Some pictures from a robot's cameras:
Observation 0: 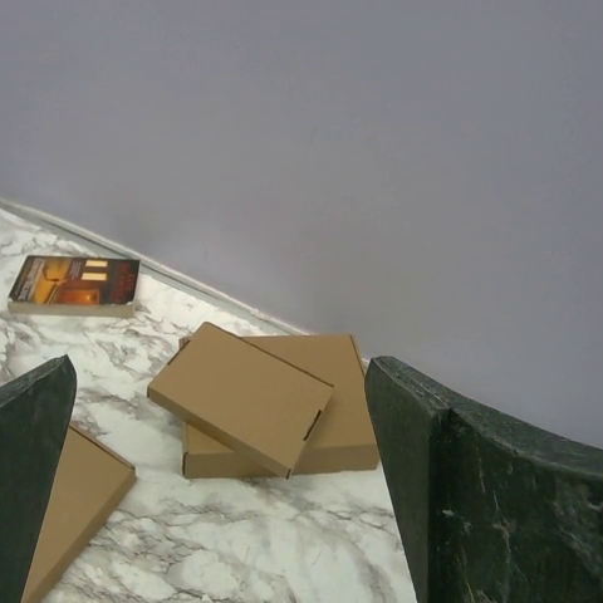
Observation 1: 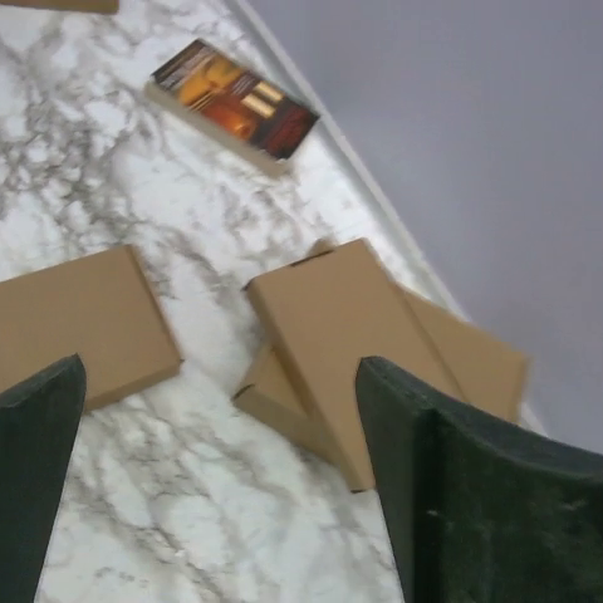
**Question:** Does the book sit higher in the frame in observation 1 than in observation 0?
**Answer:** yes

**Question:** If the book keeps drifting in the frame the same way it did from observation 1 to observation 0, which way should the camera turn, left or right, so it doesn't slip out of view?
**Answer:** left

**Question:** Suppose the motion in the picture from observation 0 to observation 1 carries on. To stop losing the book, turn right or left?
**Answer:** right

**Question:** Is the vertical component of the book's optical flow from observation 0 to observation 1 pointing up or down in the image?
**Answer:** up

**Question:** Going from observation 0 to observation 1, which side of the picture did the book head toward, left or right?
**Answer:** right

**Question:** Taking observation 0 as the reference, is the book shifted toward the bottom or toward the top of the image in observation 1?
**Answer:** toward the top

